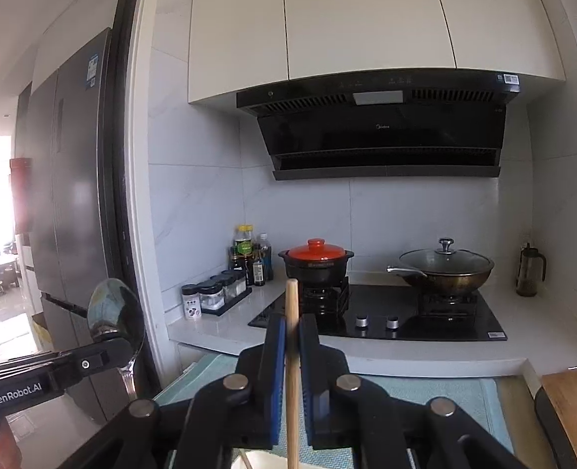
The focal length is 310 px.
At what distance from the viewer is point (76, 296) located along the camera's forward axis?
100.2cm

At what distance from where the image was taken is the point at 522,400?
1.476 ft

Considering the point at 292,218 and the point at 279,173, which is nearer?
the point at 279,173

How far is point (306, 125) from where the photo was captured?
3.359ft

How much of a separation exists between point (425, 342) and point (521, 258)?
59.6 centimetres

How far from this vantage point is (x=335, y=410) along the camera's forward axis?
0.231 feet

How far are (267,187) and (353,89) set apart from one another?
635 mm

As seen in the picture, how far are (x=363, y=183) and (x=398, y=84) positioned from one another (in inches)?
19.22

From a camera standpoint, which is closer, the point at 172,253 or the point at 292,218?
the point at 172,253

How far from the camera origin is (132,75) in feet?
2.330

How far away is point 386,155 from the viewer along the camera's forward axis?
103.1 centimetres

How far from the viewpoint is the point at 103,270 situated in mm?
881

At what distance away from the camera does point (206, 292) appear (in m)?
0.952

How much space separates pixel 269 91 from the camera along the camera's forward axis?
867 mm

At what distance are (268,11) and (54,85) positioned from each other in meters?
0.975

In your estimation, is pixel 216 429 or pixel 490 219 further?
pixel 490 219

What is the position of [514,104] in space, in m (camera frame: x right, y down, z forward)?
(0.898, -0.525, 0.886)

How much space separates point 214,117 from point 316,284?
75.1cm

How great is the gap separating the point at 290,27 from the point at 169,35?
414 millimetres

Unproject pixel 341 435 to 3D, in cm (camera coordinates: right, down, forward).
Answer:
(1.3, 5.0, 6.3)

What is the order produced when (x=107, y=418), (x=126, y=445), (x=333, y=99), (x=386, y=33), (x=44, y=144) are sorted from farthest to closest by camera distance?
(x=107, y=418) → (x=44, y=144) → (x=333, y=99) → (x=386, y=33) → (x=126, y=445)

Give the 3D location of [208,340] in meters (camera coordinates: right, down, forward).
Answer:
(-0.234, 0.306, 0.827)

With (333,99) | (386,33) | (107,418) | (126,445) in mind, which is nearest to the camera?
(126,445)
